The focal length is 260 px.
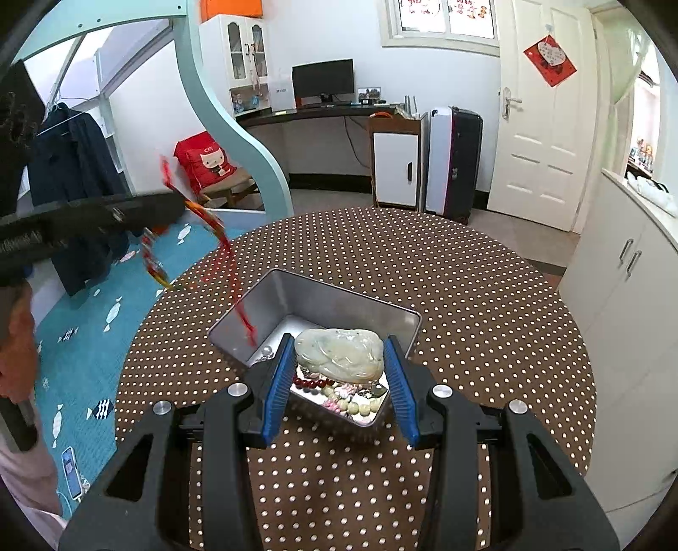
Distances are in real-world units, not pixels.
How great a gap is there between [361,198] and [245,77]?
144.1cm

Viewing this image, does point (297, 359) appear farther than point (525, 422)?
Yes

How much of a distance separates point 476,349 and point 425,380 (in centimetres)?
18.0

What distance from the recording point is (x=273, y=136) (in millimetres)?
2153

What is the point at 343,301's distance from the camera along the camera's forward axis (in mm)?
220

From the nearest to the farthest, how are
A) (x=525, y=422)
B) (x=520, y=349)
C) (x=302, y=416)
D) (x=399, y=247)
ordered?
1. (x=525, y=422)
2. (x=302, y=416)
3. (x=520, y=349)
4. (x=399, y=247)

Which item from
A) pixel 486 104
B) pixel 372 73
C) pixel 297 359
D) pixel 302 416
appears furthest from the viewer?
pixel 372 73

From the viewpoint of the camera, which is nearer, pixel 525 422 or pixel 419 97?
pixel 525 422

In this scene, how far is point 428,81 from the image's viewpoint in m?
1.444

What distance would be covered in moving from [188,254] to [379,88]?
1.717 metres

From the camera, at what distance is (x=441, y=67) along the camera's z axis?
1.335m

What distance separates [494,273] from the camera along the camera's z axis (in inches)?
11.84

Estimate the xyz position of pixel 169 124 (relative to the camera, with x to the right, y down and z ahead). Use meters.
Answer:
(-1.130, -1.011, 1.254)

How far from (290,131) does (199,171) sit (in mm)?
1021

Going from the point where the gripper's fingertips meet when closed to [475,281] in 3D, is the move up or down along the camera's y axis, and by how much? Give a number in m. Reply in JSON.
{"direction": "up", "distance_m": 0.030}

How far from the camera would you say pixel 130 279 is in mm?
847

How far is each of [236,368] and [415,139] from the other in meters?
1.479

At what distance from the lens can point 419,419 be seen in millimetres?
67

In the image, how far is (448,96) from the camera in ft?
4.806

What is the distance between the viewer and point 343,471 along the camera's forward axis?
0.514 ft

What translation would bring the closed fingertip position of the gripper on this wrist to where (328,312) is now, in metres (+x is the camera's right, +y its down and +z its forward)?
(-0.010, -0.003, 0.112)

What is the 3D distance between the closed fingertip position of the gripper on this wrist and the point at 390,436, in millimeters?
110

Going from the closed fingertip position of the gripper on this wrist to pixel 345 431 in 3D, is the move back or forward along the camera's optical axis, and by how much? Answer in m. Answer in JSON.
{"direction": "forward", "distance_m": 0.024}

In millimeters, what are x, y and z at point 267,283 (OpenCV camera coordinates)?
(-66, 6, 237)

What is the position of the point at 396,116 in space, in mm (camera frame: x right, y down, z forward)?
(329, -908, 1265)

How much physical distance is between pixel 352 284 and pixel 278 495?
0.240 meters

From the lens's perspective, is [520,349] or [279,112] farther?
[279,112]
